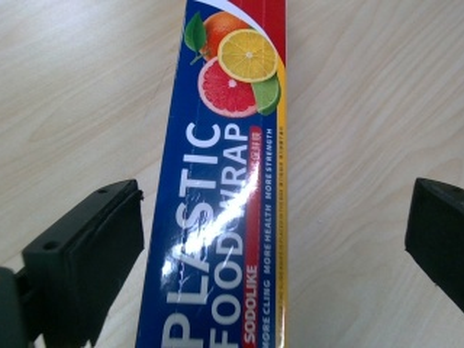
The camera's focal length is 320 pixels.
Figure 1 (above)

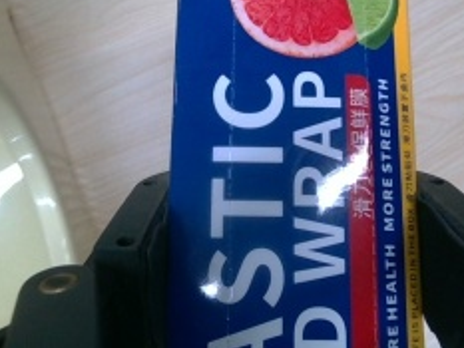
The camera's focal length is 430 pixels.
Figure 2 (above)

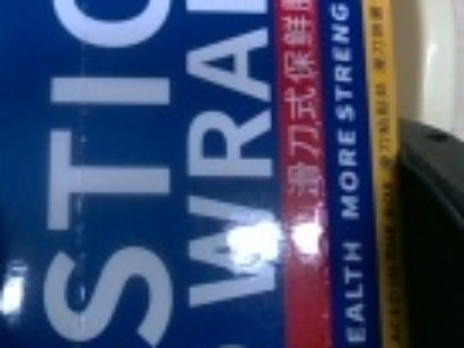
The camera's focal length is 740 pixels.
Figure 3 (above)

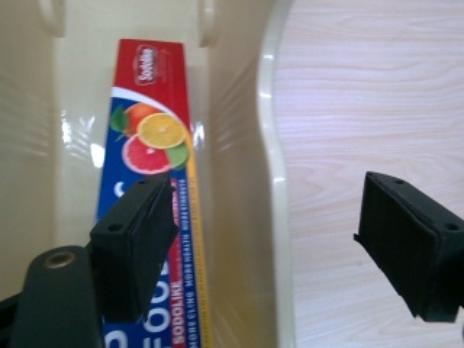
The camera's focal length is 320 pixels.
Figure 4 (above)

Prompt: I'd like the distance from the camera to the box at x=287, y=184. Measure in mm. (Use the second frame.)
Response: Looking through the camera, the box at x=287, y=184 is about 89 millimetres away.

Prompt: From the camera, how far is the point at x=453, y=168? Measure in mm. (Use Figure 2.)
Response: By my estimate, the point at x=453, y=168 is 370 millimetres from the camera.

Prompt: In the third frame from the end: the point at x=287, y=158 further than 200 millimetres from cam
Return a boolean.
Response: False

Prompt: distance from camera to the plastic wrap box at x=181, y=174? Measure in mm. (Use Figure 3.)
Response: Seen from the camera, the plastic wrap box at x=181, y=174 lies at a depth of 89 millimetres.

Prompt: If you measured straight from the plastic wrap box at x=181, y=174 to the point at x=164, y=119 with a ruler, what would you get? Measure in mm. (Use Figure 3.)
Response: The straight-line distance between the plastic wrap box at x=181, y=174 and the point at x=164, y=119 is 7 millimetres.

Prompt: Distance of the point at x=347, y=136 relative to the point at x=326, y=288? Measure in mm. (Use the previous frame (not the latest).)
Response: The vector from the point at x=326, y=288 to the point at x=347, y=136 has a length of 19 millimetres.

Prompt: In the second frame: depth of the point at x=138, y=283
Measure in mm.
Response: The distance between the lens and the point at x=138, y=283 is 72 millimetres.

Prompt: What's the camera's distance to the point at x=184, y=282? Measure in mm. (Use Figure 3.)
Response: The depth of the point at x=184, y=282 is 87 millimetres.

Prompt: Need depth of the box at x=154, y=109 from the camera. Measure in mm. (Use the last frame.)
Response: From where the picture was taken, the box at x=154, y=109 is about 205 millimetres away.

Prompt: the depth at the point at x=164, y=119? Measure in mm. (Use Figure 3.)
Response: The range from the camera to the point at x=164, y=119 is 90 millimetres.

